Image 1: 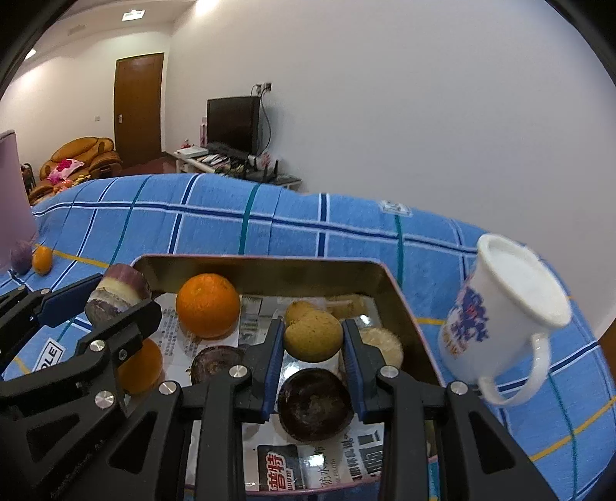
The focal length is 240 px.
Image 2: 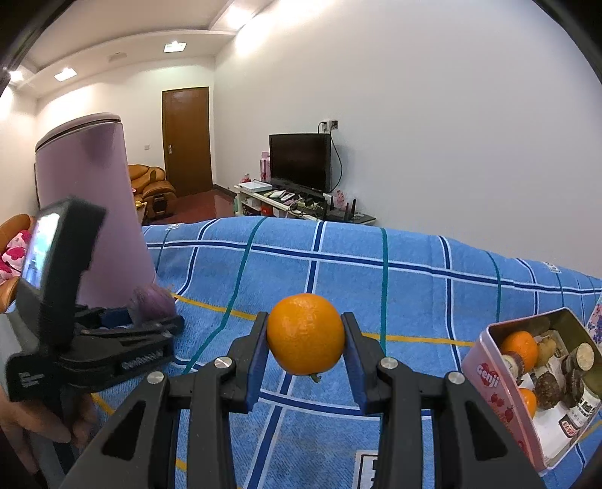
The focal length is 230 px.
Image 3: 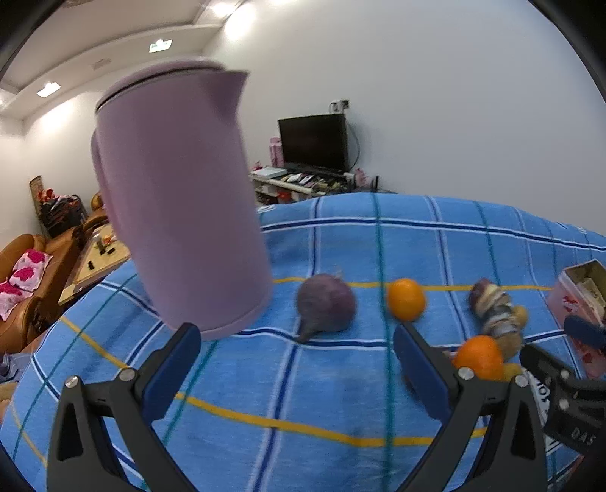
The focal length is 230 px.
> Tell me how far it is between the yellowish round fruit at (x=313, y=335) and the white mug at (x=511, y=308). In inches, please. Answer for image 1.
4.7 inches
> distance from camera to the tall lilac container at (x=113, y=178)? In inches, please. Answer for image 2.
6.6 inches
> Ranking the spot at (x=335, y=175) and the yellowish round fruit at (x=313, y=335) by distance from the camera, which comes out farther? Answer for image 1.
the spot at (x=335, y=175)
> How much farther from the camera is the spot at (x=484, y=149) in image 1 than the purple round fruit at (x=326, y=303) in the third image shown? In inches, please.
20.5 inches
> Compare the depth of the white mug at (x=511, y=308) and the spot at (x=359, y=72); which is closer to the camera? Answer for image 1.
the white mug at (x=511, y=308)
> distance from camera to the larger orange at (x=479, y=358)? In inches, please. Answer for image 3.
4.2 inches
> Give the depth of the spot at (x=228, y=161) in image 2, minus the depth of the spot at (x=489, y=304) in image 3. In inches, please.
123.6 inches
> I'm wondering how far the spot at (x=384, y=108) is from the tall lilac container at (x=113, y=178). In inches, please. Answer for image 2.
58.6 inches
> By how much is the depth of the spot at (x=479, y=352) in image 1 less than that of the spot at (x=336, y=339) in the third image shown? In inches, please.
2.1 inches
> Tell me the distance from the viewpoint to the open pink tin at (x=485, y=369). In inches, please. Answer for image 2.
5.1 inches
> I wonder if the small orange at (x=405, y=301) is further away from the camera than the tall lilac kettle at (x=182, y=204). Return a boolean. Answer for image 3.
true
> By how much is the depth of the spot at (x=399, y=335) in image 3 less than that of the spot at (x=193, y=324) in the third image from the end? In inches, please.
1.7 inches
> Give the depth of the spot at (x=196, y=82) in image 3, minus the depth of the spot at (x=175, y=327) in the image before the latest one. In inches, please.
-2.7 inches
